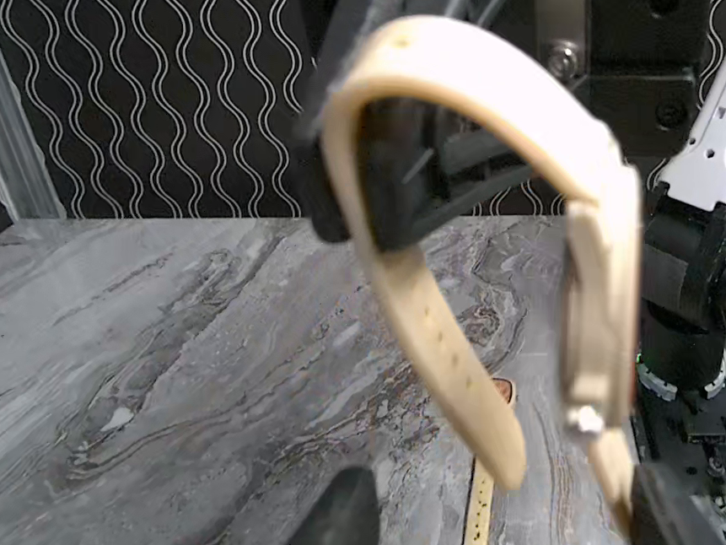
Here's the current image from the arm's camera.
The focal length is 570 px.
Prompt: Give me the depth of point 177,150.
Response: 817 mm.

Prompt: What's the camera depth reading for the hanging watch at 599,297?
Response: 55 mm.

Prompt: Give an estimate of the distance between the hanging watch at 599,297 and point 142,295.
Response: 664 mm.

Prompt: Camera-to-point 722,242 range?
Response: 321 mm.

Prompt: the camera and point 280,142 more than 430 mm apart?
Response: Yep.

Prompt: Measure how far point 604,274 and point 177,140 are from each other.
Response: 814 mm.

